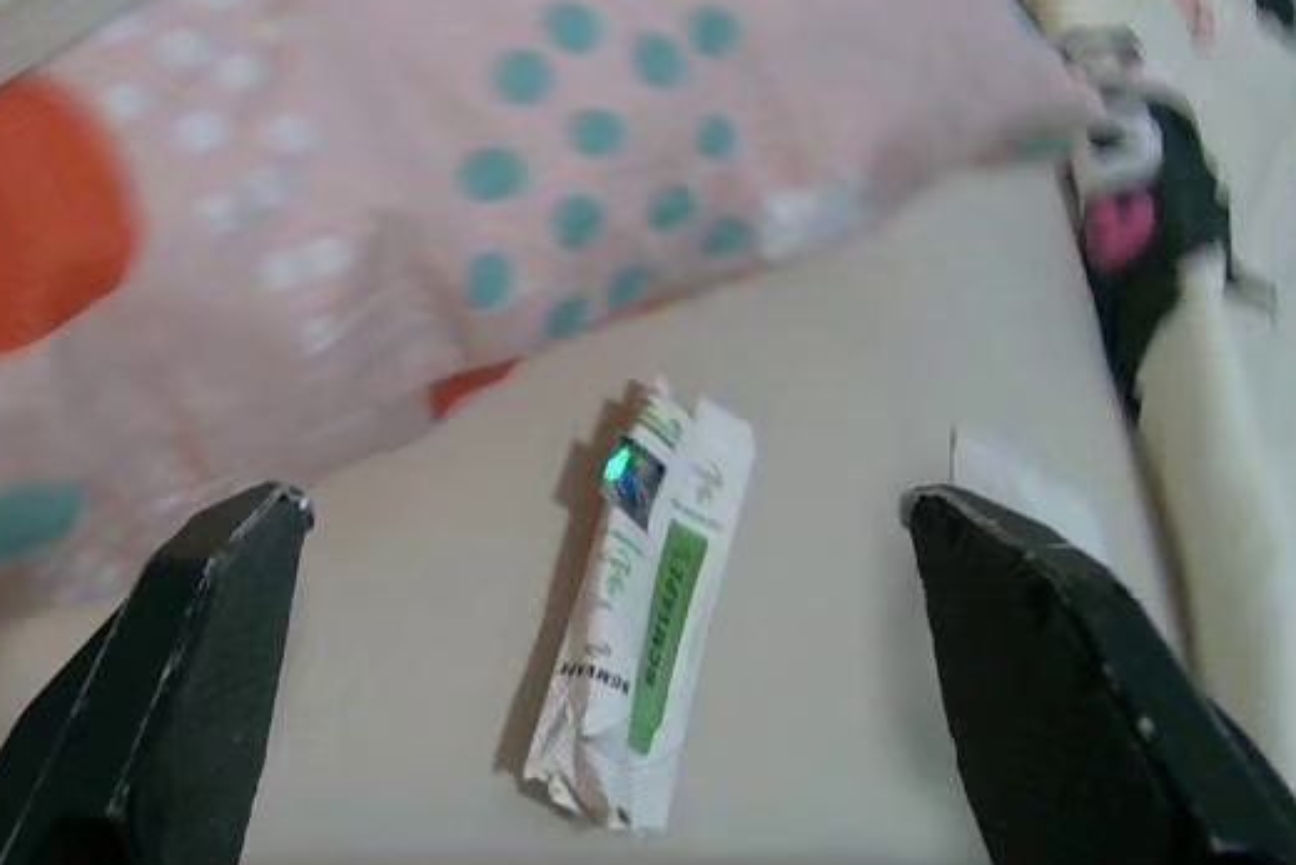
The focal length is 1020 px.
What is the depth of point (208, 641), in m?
0.081
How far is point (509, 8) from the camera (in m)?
0.263
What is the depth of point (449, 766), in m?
0.300
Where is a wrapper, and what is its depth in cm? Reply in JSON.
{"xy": [639, 606], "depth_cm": 33.5}
